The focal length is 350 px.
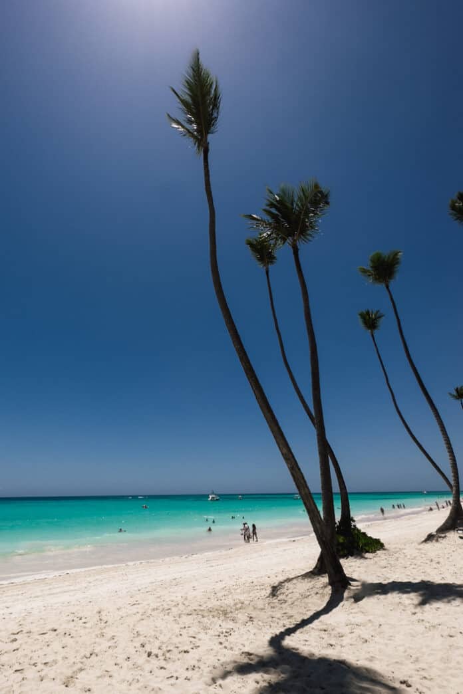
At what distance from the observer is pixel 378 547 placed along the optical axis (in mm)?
12516

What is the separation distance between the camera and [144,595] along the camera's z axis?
31.1 ft

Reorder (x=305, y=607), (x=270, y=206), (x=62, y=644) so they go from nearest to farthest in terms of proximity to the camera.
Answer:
(x=62, y=644)
(x=305, y=607)
(x=270, y=206)

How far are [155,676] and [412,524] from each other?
30.9m

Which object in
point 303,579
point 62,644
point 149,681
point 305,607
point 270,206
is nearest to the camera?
point 149,681

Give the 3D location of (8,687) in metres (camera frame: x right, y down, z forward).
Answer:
(-3.02, 4.63, 4.79)

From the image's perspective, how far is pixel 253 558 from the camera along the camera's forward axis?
56.1 feet

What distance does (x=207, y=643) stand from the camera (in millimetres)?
5848

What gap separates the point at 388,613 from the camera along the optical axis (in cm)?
651

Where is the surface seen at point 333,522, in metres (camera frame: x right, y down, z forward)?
(2.54, 4.38, 8.77)

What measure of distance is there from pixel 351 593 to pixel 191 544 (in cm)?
2313

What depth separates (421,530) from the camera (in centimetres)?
2186

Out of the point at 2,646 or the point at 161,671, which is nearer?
the point at 161,671

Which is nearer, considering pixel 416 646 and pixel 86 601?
pixel 416 646

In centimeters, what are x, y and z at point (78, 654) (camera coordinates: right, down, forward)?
(-245, 492, 562)

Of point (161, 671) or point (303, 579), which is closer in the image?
point (161, 671)

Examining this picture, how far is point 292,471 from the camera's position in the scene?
8109 mm

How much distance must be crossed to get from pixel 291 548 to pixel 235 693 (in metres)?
18.0

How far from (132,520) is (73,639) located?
52179mm

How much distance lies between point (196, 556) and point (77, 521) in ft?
124

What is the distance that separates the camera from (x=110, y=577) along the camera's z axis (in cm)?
1405

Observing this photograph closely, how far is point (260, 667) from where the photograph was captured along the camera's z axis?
4.95 m

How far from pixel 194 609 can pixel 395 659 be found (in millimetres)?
4344
